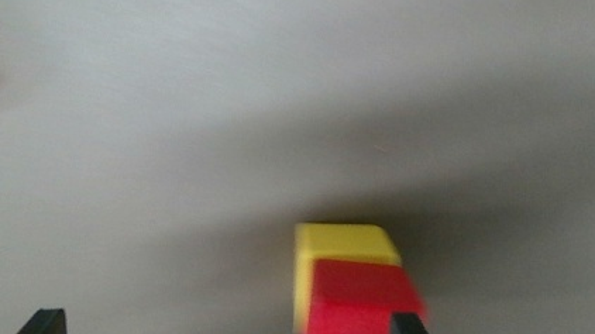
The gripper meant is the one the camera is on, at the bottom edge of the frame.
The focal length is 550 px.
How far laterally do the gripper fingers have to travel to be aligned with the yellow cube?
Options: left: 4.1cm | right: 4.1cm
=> right: 4.1cm
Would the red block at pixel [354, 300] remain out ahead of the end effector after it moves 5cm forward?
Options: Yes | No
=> Yes
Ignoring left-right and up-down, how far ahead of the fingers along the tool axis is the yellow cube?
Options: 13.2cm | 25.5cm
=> 13.2cm
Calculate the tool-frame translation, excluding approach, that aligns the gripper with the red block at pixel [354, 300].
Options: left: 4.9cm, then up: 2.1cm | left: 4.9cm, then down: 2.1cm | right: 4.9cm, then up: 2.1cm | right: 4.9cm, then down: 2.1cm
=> right: 4.9cm, then down: 2.1cm
